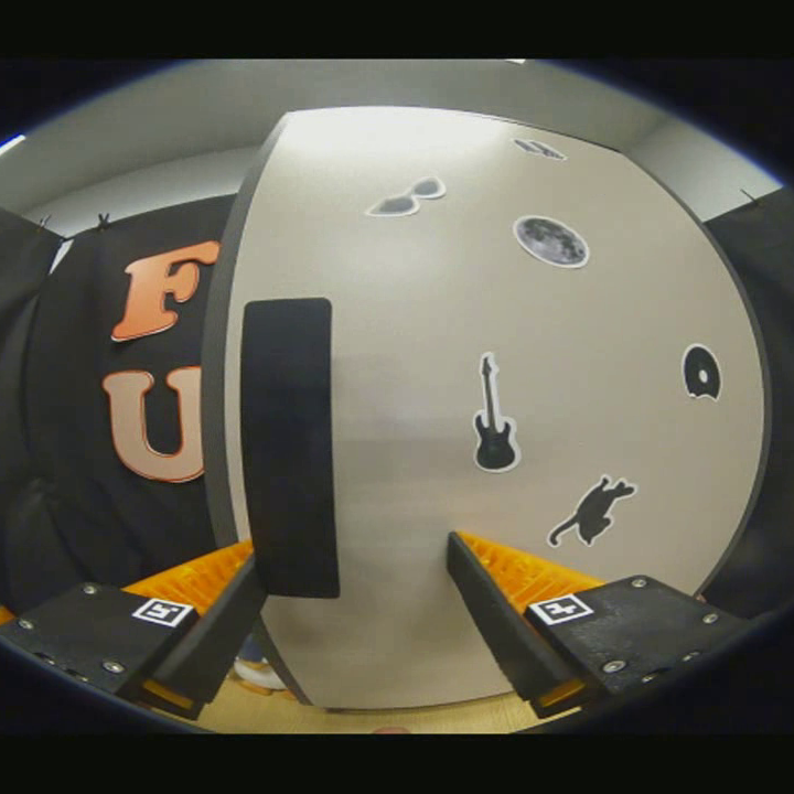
Input: Not the length, the width: how wide is the black upright handle, in mm? Roughly is fine. Leave out the unit.
Output: 33
Input: From where this photo was taken, how far away is the black upright handle, in mm? Roughly is fine. Leave out the unit.
Output: 116
